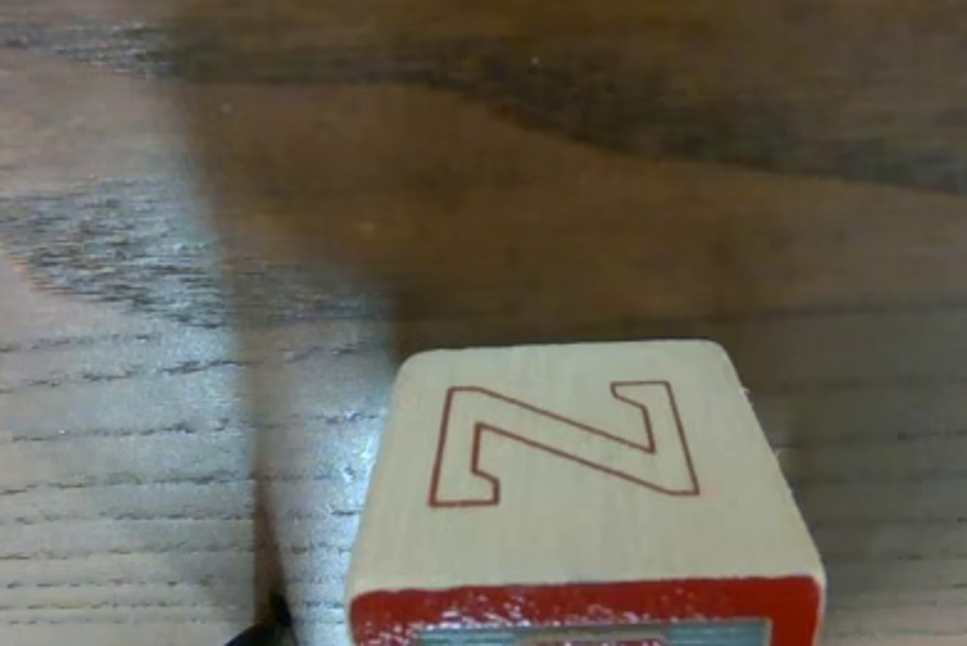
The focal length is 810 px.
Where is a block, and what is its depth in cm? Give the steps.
Pixel: (587, 580)
Edges: (349, 584), (822, 584)
Size in pixels = 822 - 349 = 473 px
Actual size ~ 2.9 cm
Distance = focal length * actual size / size in pixels = 810 * 2.9 / 473 = 5.0 cm
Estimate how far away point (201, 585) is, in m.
0.089
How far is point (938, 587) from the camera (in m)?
0.088
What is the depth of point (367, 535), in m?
0.053
